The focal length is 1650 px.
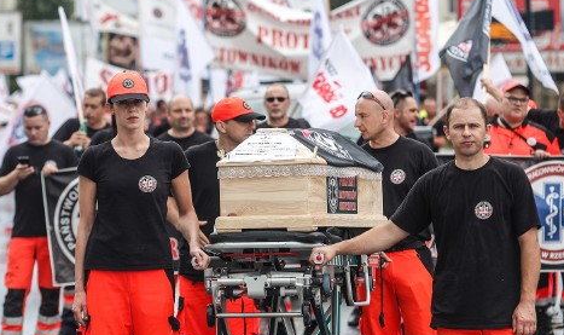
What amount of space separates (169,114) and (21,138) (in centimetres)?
793

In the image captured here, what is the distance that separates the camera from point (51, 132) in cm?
1892

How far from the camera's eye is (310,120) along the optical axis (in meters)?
14.6

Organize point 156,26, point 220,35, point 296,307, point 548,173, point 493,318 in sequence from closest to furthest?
point 493,318 < point 548,173 < point 296,307 < point 220,35 < point 156,26

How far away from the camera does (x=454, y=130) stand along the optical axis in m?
7.61

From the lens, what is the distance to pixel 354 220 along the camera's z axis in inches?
326

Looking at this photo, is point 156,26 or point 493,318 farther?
point 156,26

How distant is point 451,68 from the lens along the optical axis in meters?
12.9

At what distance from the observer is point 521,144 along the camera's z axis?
1206 cm

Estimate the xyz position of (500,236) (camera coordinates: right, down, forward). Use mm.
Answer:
(1002, 315, 7571)

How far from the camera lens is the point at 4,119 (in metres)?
36.7

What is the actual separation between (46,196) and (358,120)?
11.2ft

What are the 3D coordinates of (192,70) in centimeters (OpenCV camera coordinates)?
(-116, -126, 2150)

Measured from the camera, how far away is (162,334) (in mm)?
8457

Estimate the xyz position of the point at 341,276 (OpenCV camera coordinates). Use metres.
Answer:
(0.29, 0.54, 8.14)

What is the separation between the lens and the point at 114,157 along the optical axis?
851 cm

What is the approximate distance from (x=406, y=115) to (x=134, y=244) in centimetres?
457

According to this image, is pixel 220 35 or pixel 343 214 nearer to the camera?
pixel 343 214

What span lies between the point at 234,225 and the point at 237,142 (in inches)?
71.7

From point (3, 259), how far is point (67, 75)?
779cm

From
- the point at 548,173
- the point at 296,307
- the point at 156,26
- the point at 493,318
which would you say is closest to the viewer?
the point at 493,318

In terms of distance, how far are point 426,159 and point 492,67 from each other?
8170 millimetres

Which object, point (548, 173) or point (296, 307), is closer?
point (548, 173)
